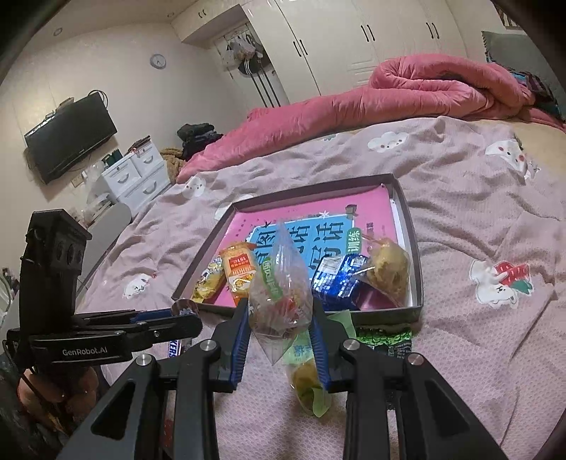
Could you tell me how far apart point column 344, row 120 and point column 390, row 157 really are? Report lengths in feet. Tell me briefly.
Point column 390, row 157 lies at a distance from point column 344, row 120 of about 1.3 feet.
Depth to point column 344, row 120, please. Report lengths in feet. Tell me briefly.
Seen from the camera, point column 344, row 120 lies at a depth of 2.0 feet.
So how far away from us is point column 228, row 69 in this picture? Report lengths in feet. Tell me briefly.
The range from the camera to point column 228, row 69 is 8.0 feet.
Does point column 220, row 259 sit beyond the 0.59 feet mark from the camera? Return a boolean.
true
